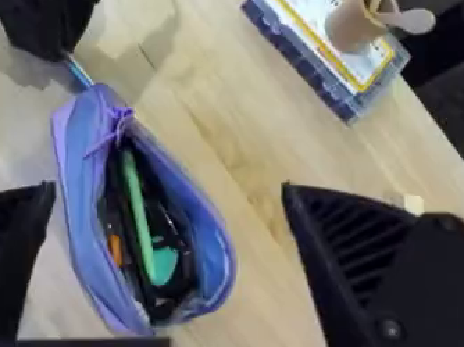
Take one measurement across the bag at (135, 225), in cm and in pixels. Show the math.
True size ≈ 21.5 cm
Opposite edges: (65, 107), (191, 318)
Size in pixels = √((191 − 65)² + (318 − 107)²) = 246 px
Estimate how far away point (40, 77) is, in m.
0.487
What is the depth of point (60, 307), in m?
0.428
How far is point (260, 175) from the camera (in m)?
0.544
